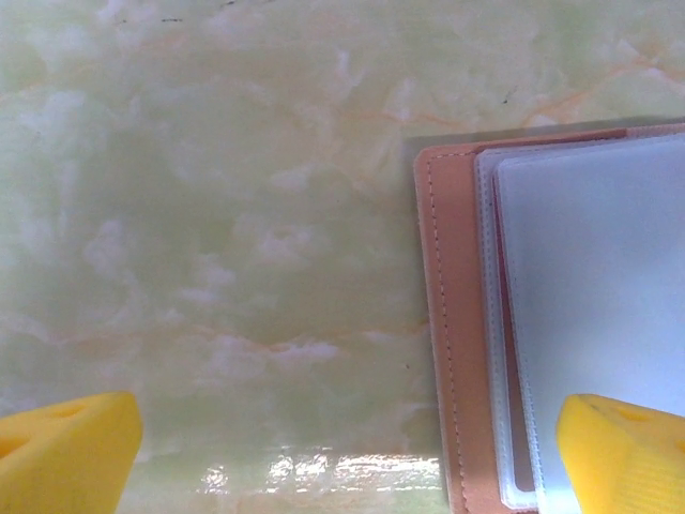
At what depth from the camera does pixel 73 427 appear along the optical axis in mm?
73

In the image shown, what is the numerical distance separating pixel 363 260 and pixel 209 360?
0.05 metres

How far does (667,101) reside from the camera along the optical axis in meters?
0.12

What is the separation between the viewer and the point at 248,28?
0.387 feet

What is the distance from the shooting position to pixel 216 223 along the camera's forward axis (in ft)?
0.39

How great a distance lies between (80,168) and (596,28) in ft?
0.50

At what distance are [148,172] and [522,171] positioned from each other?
10.4 centimetres

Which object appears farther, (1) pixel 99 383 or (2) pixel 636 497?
(1) pixel 99 383

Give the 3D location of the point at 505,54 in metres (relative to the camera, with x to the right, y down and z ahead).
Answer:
(0.047, -0.058, 0.119)

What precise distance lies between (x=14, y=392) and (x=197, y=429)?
5.3 cm

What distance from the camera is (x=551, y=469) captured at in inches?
4.49

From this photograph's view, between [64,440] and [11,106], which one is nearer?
[64,440]

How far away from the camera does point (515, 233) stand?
0.11 metres

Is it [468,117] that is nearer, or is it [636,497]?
[636,497]

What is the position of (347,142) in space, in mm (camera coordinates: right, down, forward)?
(1, -32, 119)

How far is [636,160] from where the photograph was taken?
0.371 feet

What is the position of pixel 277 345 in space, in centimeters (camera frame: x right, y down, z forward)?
(-1.8, 2.5, 11.8)

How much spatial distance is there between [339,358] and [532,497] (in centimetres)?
6.6

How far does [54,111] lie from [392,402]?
126 millimetres

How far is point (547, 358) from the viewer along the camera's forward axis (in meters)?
0.11

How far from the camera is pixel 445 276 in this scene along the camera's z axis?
0.377 ft
